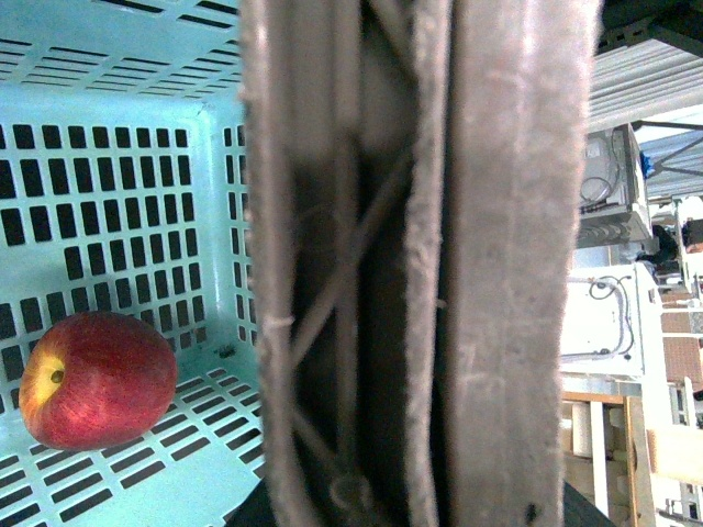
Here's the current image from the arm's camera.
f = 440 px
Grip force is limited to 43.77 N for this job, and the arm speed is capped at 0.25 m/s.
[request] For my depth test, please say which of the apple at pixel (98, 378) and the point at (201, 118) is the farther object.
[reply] point at (201, 118)
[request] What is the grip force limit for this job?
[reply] The grip force limit is 43.77 N.
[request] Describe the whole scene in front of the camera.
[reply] A dark red round fruit with a yellowish patch sits in the corner of a pale turquoise plastic basket with slotted walls and floor. A large grey-brown gripper part with a ribbed frame blocks the middle of the view. On the right, beyond the basket, is a cluttered workspace with white and metal equipment and some wooden parts.
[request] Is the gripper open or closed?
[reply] Can't tell from this view
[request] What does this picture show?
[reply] It shows a red fruit in a light turquoise slotted basket, partly hidden behind a large gripper part, with a cluttered workspace in the background.
